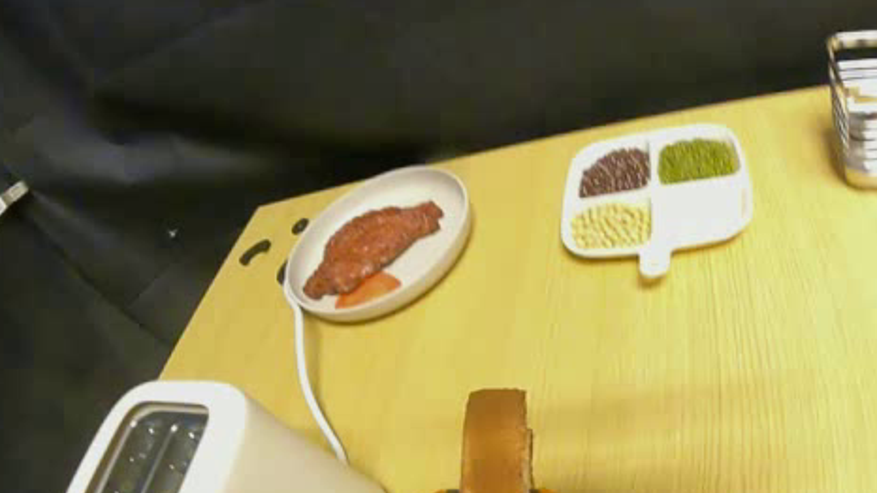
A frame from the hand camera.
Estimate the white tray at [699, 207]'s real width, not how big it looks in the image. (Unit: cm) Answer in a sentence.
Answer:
To fit around the white tray at [699, 207], the fingers should spread 15.8 centimetres.
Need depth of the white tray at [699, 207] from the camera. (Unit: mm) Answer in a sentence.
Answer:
The white tray at [699, 207] lies at roughly 459 millimetres from the camera.
